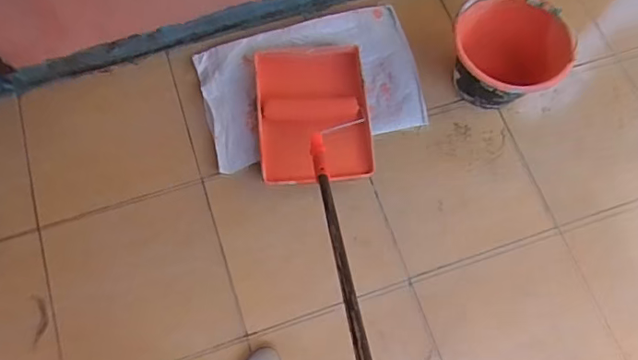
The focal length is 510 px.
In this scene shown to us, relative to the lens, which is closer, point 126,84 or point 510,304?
point 510,304

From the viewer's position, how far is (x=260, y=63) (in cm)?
129.6

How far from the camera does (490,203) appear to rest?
1.290m

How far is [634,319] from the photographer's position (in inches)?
47.10

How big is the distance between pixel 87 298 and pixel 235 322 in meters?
0.355

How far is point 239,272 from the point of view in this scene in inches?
47.99

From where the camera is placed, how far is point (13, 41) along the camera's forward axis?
1.229 m

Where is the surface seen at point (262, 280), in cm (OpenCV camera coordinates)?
(-13.4, 23.7, 121.6)

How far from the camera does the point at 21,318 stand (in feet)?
3.800

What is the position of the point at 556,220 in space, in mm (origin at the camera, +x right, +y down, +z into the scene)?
(582, 98, 1262)

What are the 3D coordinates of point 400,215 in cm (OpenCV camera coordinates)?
(20.0, 8.7, 126.0)

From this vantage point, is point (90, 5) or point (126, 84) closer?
point (90, 5)

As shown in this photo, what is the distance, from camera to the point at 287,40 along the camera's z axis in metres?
1.365

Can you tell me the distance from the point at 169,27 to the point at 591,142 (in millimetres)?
1143

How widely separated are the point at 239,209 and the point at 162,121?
1.000 feet

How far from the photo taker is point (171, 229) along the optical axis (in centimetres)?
125.5

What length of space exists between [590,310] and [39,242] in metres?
1.315

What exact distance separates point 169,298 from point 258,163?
0.385 metres

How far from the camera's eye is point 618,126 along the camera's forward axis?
1.355 m

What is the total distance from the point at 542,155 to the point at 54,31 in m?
1.260
